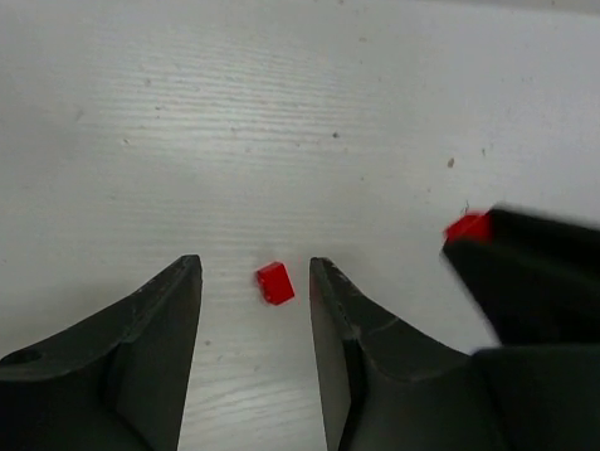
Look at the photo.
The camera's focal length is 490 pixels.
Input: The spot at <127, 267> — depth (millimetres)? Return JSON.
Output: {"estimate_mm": 187}
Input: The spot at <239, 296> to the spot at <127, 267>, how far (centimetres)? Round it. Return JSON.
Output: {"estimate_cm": 5}
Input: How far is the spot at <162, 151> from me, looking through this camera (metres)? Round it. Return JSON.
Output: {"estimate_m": 0.19}
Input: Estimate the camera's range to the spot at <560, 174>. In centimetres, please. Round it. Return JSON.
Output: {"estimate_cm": 30}
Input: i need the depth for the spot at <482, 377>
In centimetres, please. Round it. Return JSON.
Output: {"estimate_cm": 4}
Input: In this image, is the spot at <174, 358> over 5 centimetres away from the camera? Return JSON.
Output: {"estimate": true}
